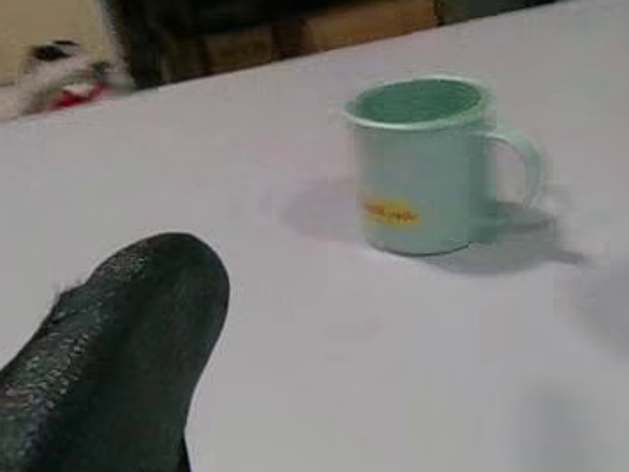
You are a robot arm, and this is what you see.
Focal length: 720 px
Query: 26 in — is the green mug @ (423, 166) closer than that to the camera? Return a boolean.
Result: True
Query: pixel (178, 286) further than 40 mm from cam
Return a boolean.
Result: True
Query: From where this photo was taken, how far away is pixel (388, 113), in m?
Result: Its depth is about 0.392 m.
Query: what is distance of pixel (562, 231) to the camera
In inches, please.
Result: Maybe 14.7 in.
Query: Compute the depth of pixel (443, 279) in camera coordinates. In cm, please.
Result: 35.2 cm, roughly.
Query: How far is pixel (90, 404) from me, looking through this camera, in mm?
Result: 67 mm.
